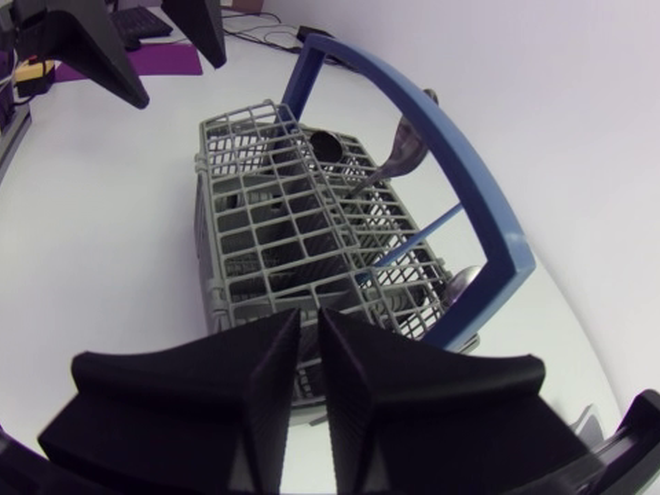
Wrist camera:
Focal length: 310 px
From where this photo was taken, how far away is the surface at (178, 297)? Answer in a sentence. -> I'd say 0.249 m.
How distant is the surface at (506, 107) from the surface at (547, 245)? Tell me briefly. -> About 0.315 m.
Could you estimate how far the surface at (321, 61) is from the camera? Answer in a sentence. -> The surface at (321, 61) sits about 0.205 m away.
